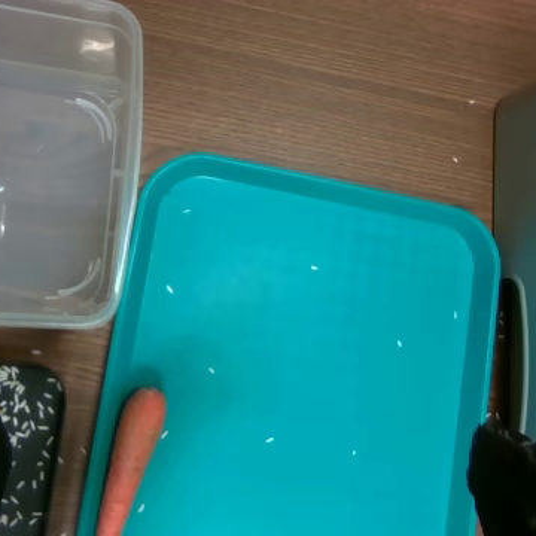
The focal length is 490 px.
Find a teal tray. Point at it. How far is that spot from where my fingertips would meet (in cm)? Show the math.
Where the fingertips would meet: pixel (236, 440), depth ≈ 9.5 cm
Teal tray: pixel (304, 326), depth ≈ 38.4 cm
Forward = object depth - fingertip depth = 38.4 - 9.5 = 28.9 cm
Right of the fingertips ≈ 5.1 cm
Down from the fingertips ≈ 1.2 cm
Distance = √(forward² + right² + down²) = √(28.9² + 5.1² + 1.2²) = 29.4 cm
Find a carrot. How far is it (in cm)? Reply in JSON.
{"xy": [145, 410], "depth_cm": 33.0}
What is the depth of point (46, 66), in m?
0.353
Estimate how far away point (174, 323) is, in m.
0.364
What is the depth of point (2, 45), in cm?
32.8
